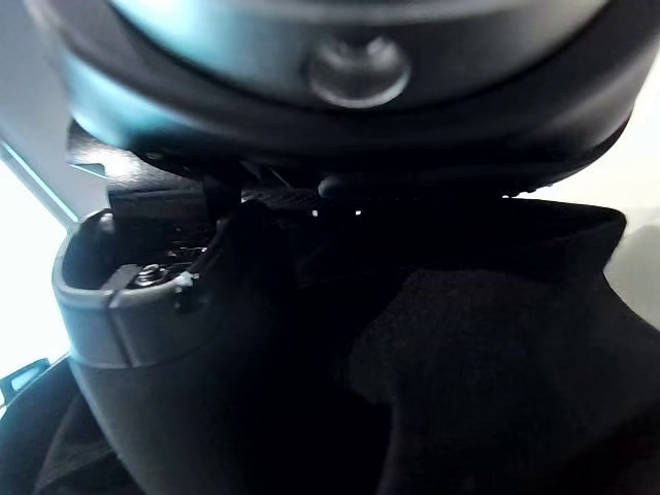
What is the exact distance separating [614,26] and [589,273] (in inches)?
2.34

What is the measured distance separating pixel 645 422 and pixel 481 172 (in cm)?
6.1

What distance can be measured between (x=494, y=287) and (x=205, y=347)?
0.063 metres

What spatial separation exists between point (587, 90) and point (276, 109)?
0.044 meters

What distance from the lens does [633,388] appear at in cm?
6.6

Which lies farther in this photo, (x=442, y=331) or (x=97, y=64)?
(x=442, y=331)

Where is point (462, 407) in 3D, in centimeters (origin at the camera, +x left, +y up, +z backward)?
(-2.5, -3.1, -6.2)

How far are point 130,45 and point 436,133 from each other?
42mm

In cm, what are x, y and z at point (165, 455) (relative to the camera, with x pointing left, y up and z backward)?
(2.4, -2.9, -4.4)

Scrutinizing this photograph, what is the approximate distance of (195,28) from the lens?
1.41 inches

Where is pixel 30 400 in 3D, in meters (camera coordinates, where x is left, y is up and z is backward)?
(0.085, -0.041, -0.084)

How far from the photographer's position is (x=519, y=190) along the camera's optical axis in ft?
0.198

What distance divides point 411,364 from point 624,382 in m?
0.047

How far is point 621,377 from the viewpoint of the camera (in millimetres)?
67

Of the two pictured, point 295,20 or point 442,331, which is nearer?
point 295,20

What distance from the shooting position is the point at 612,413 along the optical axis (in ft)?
0.205

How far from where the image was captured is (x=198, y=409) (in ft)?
0.147

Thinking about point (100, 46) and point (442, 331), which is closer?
point (100, 46)

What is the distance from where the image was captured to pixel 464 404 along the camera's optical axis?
0.205 ft

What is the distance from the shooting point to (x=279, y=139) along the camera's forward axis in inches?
1.75

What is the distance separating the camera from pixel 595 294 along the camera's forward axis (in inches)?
3.04
